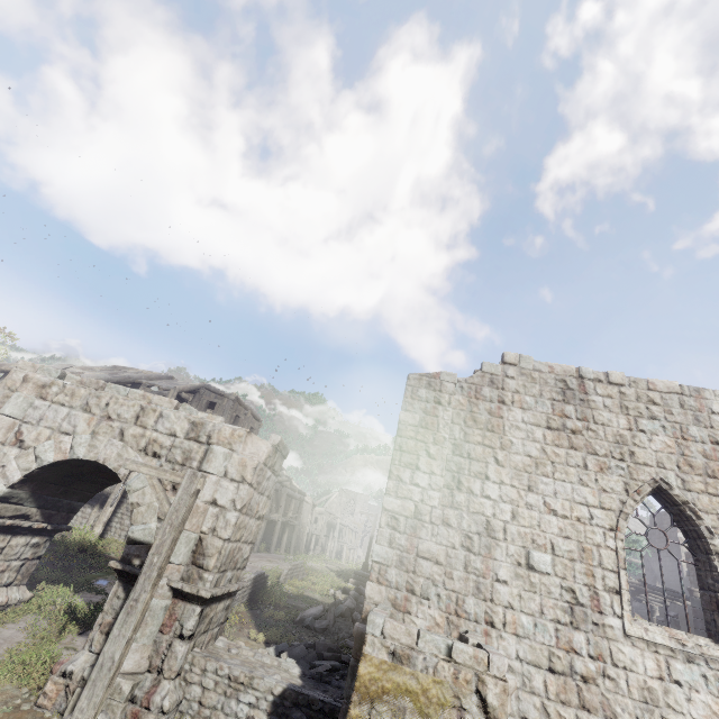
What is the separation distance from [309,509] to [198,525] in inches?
1459

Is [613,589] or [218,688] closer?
[218,688]

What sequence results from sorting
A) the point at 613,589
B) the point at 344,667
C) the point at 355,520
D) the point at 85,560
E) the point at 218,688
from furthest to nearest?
the point at 355,520
the point at 85,560
the point at 344,667
the point at 613,589
the point at 218,688

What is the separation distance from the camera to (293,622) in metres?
12.9

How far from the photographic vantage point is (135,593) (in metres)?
5.81

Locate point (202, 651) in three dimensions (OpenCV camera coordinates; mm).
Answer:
(-3518, 6545, 8070)

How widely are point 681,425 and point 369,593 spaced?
8672mm

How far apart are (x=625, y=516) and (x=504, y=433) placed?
3.07 meters

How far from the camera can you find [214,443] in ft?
29.8

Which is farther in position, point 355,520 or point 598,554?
point 355,520

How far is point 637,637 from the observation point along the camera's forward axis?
7.14 metres

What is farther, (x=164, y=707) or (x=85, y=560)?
(x=85, y=560)

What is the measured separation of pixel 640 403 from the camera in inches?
371

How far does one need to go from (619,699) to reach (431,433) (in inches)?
234

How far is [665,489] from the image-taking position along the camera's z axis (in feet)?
27.6

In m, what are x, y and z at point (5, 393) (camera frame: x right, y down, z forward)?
(-9.53, 0.92, 9.66)

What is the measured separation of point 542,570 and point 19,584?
1322 centimetres

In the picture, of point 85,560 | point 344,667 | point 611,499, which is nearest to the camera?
point 611,499

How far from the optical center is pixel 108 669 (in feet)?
17.6

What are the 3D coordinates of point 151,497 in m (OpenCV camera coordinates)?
(-4.84, 3.19, 8.34)

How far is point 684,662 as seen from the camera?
22.8 feet

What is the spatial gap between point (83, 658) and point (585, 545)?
34.7 feet

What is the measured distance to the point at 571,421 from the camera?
9.34 metres
